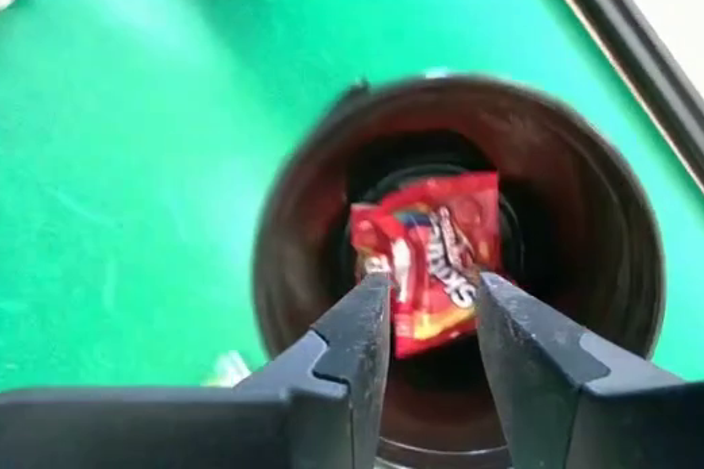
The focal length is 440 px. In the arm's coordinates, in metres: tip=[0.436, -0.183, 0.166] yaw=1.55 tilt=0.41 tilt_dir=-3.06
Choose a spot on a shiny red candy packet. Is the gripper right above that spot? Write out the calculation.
Shiny red candy packet: pixel (426, 234)
Where the gripper would land: (432, 270)
Offset right in the picture ≈ -0.003 m
Offset up in the picture ≈ 0.019 m
Picture right, in the arm's axes = (cos(yaw), sin(yaw)) = (cos(1.55), sin(1.55)) = (0.021, 1.000)
Picture up, in the arm's axes = (-sin(yaw), cos(yaw)) = (-1.000, 0.021)
Move = offset right · picture right + offset up · picture up = -0.003 · (0.021, 1.000) + 0.019 · (-1.000, 0.021) = (-0.019, -0.003) m
Target = tip + move = (0.436, -0.183) + (-0.019, -0.003) = (0.417, -0.186) m
Length of the move = √((-0.019)² + (-0.003)²) = 0.019 m
Lined up (within 0.02 m)? 0.019 < 0.02, so yes
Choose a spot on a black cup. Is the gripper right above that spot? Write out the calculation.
Black cup: pixel (411, 130)
Where the gripper would land: (432, 270)
Offset right in the picture ≈ -0.010 m
Offset up in the picture ≈ 0.065 m
Picture right, in the arm's axes = (cos(yaw), sin(yaw)) = (cos(1.55), sin(1.55)) = (0.021, 1.000)
Picture up, in the arm's axes = (-sin(yaw), cos(yaw)) = (-1.000, 0.021)
Move = offset right · picture right + offset up · picture up = -0.010 · (0.021, 1.000) + 0.065 · (-1.000, 0.021) = (-0.065, -0.009) m
Target = tip + move = (0.436, -0.183) + (-0.065, -0.009) = (0.371, -0.192) m
Length of the move = √((-0.065)² + (-0.009)²) = 0.066 m
Lined up (within 0.02 m)? 0.066 ≥ 0.02, so no
